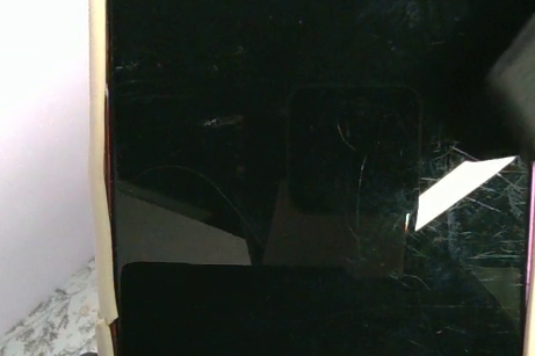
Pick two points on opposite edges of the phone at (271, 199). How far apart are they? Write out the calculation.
Actual span ≈ 7.1 cm
Opposite edges: (94, 199), (532, 199)
Span in pixels = 532 - 94 = 438 px
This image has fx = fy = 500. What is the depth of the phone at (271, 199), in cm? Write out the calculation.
Distance = focal length · actual span / span in pixels = 500 · 7.1 / 438 = 8.1 cm
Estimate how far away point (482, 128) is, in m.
0.079
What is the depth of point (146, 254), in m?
0.083
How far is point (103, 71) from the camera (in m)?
0.079
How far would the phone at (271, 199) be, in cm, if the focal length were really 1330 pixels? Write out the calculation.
Distance = focal length · actual span / span in pixels = 1330 · 7.1 / 438 = 21.6 cm
